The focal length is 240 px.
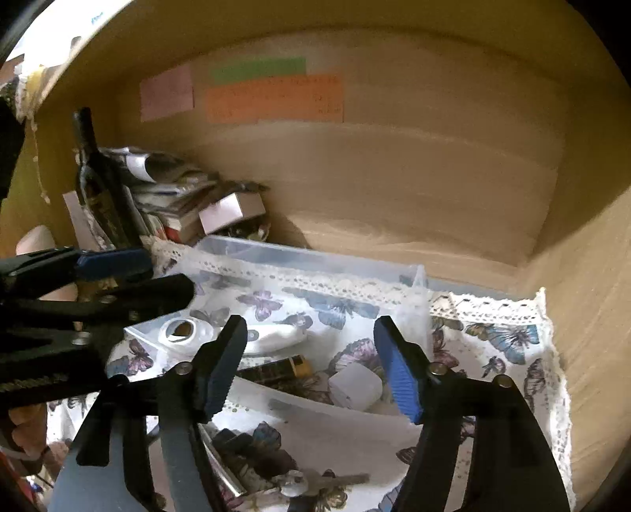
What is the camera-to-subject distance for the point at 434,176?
26.8 centimetres

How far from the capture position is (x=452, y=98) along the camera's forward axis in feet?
0.659

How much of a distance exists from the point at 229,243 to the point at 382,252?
0.715 ft

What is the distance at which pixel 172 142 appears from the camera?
34.8 centimetres

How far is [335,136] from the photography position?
0.281 metres

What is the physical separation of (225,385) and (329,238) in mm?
306

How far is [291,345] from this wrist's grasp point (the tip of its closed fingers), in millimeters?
126

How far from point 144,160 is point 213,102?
0.138 m

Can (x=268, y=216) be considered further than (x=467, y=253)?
Yes

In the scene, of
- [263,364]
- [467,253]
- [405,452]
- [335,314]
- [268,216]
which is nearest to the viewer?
[405,452]

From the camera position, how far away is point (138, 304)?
0.085 m

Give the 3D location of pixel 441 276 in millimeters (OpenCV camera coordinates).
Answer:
(206, 23, 339)

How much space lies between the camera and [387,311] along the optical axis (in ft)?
0.916

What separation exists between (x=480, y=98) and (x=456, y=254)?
0.738 feet

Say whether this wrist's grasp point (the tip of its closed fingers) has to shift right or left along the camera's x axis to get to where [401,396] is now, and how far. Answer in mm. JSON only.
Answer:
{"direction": "right", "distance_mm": 33}

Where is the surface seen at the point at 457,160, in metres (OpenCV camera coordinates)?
(0.184, -0.126, 0.243)

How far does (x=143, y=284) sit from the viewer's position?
9.2 cm

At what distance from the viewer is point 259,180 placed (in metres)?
0.348

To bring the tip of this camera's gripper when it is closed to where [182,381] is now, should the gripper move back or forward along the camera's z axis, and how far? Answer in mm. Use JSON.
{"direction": "back", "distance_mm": 63}

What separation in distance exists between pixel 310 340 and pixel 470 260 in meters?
0.262

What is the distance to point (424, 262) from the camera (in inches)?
13.33

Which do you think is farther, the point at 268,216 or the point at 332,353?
the point at 268,216

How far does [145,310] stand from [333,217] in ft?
0.967

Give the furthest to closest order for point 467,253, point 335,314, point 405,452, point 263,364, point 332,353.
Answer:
point 467,253 → point 335,314 → point 332,353 → point 263,364 → point 405,452

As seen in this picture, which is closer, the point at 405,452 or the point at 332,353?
the point at 405,452

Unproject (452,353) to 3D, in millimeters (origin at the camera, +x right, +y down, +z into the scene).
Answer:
(158, 102, 221)

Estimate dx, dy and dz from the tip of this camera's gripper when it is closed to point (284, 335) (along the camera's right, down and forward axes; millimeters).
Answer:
(-26, 37, 105)
